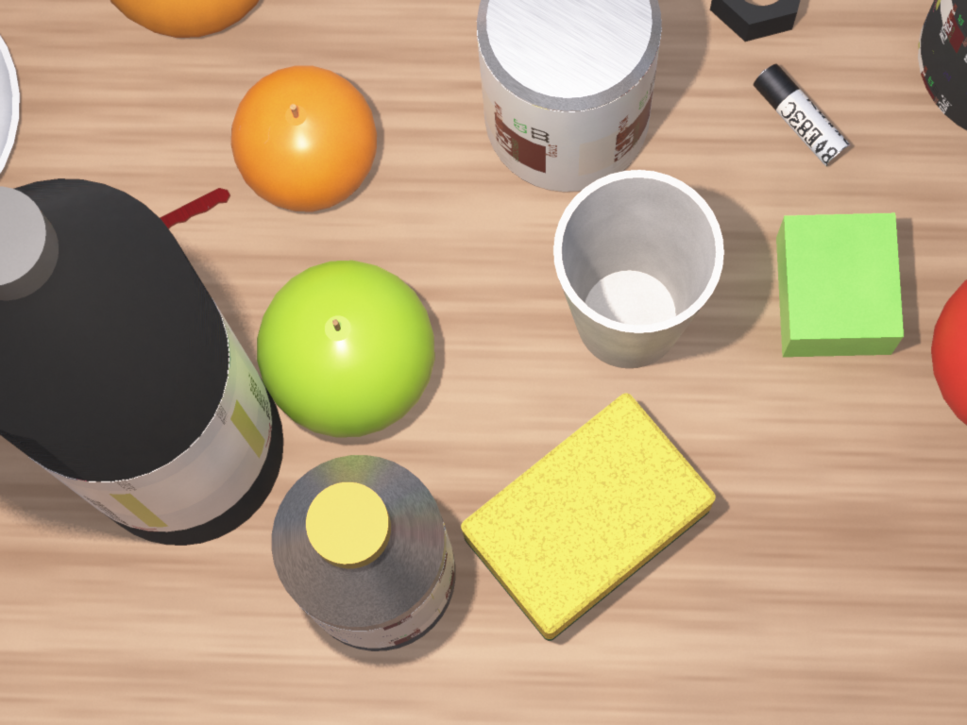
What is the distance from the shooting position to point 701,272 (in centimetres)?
82.9

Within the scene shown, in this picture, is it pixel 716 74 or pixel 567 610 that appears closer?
pixel 567 610

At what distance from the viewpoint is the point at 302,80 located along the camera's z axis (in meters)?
0.87

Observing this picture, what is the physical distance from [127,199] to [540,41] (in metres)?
0.21

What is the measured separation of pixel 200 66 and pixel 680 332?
0.859 feet

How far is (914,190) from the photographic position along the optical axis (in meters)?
0.91

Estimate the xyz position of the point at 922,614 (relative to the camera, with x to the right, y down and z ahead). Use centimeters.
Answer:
(18.5, 10.6, 86.2)

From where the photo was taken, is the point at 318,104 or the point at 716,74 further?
the point at 716,74

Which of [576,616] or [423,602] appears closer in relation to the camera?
[423,602]

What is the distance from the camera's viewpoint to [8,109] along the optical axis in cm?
90.3

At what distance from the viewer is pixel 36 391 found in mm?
636

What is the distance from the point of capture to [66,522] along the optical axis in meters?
0.88

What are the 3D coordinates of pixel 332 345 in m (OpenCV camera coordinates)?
(-0.061, -0.007, 0.827)

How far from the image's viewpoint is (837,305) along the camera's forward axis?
2.827 feet

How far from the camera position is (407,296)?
2.779ft

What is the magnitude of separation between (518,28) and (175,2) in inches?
6.38

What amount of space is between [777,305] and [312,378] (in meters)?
0.21
